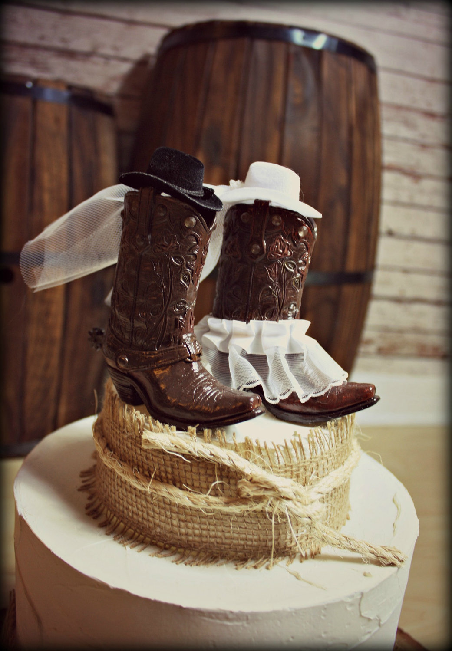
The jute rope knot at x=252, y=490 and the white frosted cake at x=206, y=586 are 4 centimetres apart.
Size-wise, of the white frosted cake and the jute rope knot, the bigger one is the white frosted cake.
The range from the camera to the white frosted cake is 27 centimetres.
